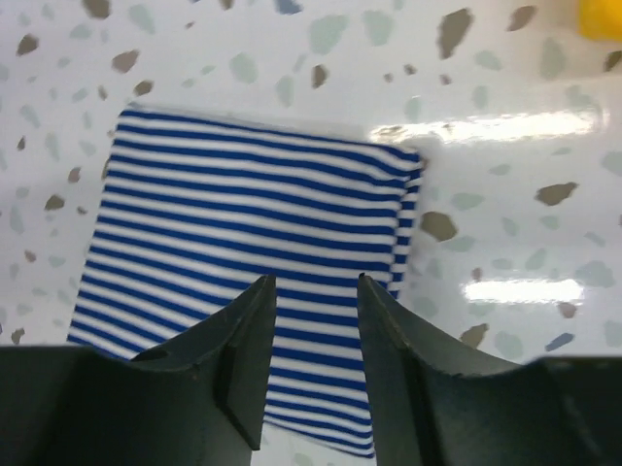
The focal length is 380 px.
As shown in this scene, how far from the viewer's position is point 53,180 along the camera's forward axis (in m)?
0.273

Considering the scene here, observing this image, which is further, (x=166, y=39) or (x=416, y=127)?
(x=166, y=39)

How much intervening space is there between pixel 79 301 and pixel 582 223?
32.7 centimetres

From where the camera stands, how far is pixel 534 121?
196mm

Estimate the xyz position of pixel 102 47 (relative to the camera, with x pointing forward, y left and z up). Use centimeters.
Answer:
(24.3, 13.9, 12.4)

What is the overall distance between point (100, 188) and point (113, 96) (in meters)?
0.063

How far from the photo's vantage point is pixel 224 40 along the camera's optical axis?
0.734ft

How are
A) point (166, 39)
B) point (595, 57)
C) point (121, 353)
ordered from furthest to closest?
point (121, 353) > point (166, 39) > point (595, 57)

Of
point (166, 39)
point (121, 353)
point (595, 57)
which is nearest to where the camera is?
point (595, 57)

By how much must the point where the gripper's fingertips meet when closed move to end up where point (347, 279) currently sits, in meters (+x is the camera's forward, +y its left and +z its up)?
(0.074, -0.018, -0.005)

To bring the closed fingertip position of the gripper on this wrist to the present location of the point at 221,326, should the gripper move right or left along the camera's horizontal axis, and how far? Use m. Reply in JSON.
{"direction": "left", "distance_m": 0.022}

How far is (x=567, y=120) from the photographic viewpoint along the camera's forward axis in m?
0.192

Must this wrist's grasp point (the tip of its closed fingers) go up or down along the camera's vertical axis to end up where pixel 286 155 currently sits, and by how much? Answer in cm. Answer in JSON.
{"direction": "up", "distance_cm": 6.6}

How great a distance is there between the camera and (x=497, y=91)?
0.197m

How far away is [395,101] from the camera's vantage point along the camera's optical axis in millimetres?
209

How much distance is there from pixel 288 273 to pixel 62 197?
0.592 ft

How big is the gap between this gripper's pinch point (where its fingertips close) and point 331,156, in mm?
95

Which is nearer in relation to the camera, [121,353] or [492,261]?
[492,261]

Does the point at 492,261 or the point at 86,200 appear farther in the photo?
the point at 86,200

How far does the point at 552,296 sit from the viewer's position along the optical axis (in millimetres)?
211

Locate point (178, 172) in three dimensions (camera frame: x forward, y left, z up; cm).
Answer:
(24.2, 8.9, 4.2)

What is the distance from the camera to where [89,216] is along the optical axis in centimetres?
27.2

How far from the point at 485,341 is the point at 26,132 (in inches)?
13.36

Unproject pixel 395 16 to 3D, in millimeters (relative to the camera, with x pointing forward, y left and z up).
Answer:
(201, -40, 118)

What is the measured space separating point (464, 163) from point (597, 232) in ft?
0.256

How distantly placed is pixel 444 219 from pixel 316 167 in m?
0.079

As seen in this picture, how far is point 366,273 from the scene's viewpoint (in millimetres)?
221
